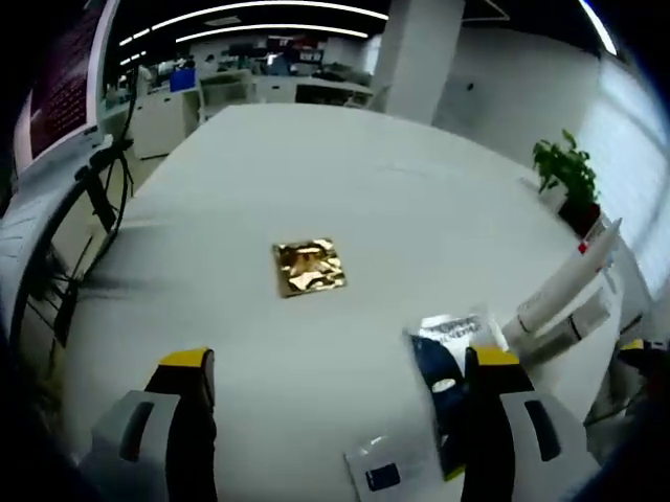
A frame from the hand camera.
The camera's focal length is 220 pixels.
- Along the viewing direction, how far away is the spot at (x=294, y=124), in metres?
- 0.541 metres, roughly.
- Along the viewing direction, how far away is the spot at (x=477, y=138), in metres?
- 2.310 metres, roughly.
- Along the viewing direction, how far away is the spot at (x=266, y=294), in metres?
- 0.188 metres, roughly.
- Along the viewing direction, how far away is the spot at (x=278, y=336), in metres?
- 0.164 metres, roughly.
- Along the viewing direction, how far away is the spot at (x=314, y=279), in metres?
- 0.208 metres, roughly.
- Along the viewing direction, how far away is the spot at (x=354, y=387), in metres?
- 0.144 metres, roughly.
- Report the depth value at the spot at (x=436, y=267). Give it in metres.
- Around 0.246 metres.
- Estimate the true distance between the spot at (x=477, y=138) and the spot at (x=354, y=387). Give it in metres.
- Looks like 3.287 metres.
